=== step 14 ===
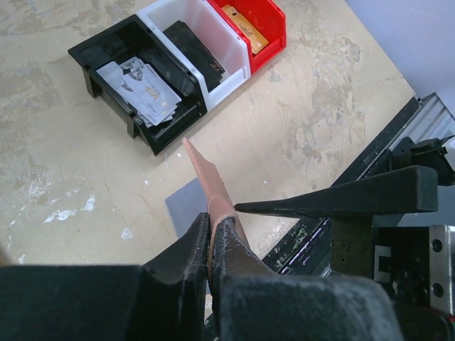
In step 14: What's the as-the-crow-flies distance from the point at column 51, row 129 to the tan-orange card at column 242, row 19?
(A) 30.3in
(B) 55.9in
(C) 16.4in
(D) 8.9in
C
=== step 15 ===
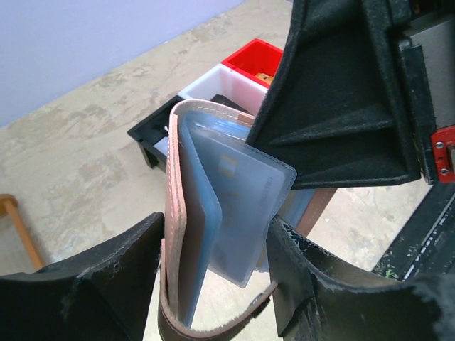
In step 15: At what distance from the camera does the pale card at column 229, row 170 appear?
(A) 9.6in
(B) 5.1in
B
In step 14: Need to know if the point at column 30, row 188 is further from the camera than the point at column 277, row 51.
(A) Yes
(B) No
B
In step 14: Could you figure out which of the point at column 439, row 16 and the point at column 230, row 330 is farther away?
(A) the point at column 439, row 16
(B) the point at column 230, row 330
A
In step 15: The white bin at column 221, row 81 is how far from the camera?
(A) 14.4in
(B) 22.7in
B
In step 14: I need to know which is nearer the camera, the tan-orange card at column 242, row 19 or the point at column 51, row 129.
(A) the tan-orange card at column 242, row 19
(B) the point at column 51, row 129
B
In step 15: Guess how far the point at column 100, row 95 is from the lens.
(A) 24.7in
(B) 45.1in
A
